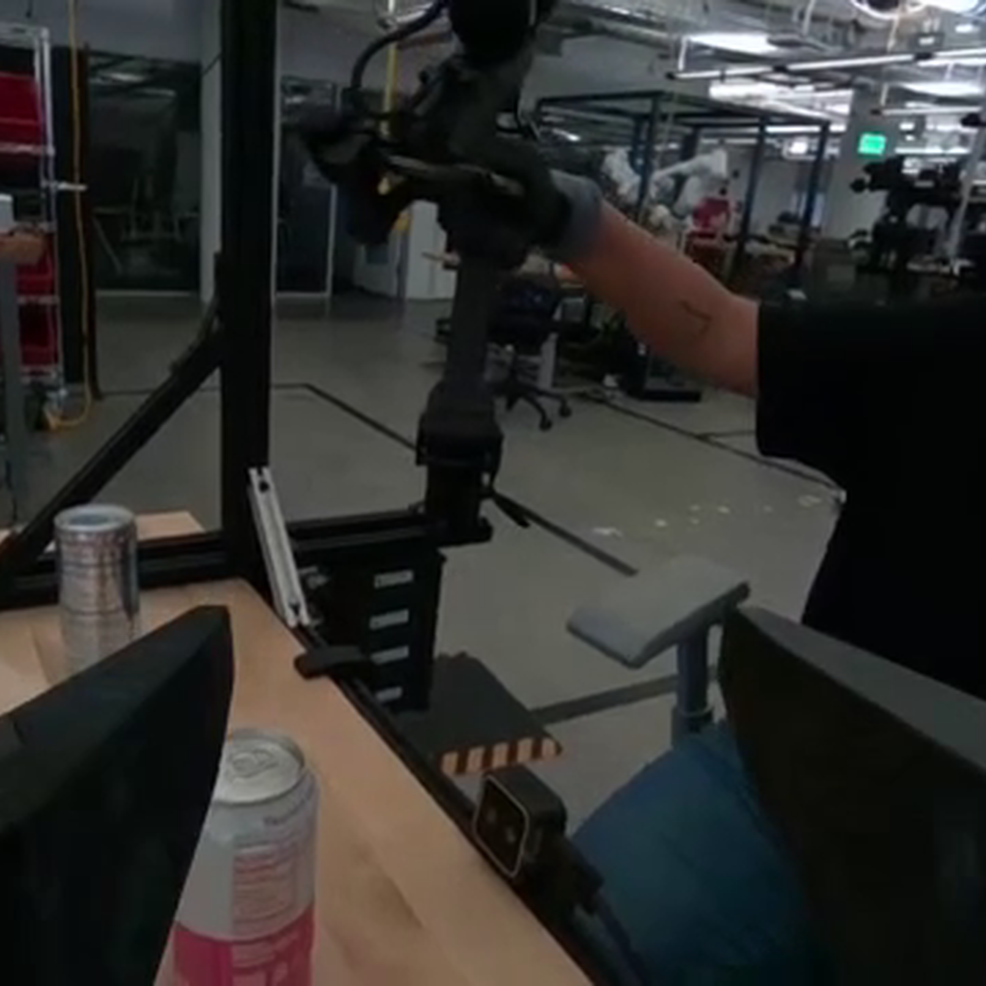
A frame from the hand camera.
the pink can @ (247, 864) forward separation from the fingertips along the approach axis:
18.9 cm
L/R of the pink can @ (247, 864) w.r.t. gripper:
left
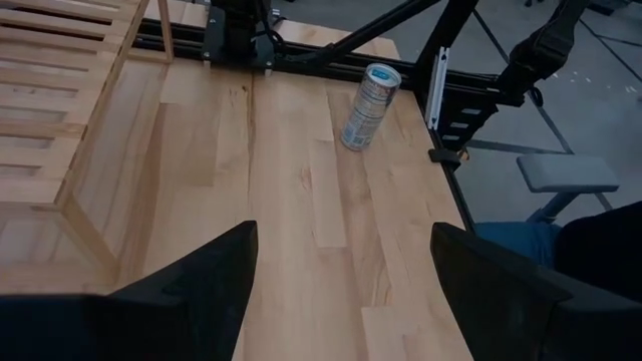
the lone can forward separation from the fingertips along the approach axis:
38.5 cm
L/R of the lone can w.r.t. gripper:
right
